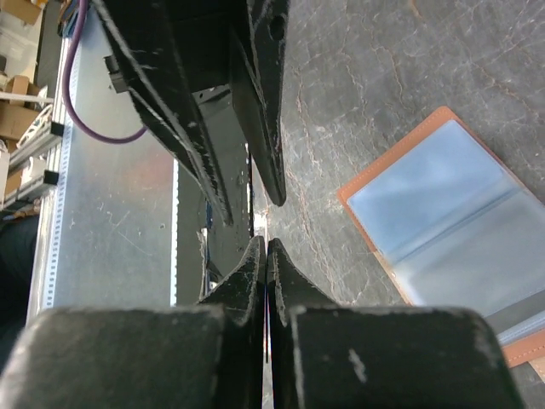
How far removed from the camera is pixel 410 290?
0.749ft

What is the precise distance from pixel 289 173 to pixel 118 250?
1.002ft

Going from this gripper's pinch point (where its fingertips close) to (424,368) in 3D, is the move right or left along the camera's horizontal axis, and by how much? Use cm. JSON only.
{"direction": "right", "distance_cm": 1.6}

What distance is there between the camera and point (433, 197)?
231 millimetres

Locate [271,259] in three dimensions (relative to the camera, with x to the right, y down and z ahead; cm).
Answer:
(0.0, 1.8, 11.5)

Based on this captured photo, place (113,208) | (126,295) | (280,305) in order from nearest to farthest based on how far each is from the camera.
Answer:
(280,305) < (126,295) < (113,208)

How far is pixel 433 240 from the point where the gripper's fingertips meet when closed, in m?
0.135

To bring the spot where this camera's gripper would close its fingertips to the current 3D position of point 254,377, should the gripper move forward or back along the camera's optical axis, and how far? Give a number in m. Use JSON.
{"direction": "back", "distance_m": 0.089}

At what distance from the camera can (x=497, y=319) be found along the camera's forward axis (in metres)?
0.197

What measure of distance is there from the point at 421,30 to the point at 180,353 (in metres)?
0.311

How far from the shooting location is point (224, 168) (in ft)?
1.245

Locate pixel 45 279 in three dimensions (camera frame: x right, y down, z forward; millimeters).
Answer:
(-424, 138, 621)

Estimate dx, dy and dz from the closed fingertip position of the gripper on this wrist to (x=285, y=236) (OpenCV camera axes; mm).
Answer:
(16, 11, 165)

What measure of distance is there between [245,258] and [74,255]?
0.567 metres

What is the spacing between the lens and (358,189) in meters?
0.269

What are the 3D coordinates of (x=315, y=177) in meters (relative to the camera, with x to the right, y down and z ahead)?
(0.041, -0.026, 0.306)

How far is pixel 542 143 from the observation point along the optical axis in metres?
0.207

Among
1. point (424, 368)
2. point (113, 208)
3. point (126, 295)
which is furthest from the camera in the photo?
point (113, 208)

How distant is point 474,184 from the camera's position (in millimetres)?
215

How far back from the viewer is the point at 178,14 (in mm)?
137

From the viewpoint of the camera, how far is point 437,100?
0.251 metres

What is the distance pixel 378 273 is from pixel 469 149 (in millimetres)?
109

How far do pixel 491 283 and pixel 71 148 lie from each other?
28.46 inches

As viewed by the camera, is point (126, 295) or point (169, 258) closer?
point (169, 258)

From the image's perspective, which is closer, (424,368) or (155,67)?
(424,368)

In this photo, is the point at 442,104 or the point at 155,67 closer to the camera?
the point at 155,67

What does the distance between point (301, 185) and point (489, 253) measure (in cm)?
16.0
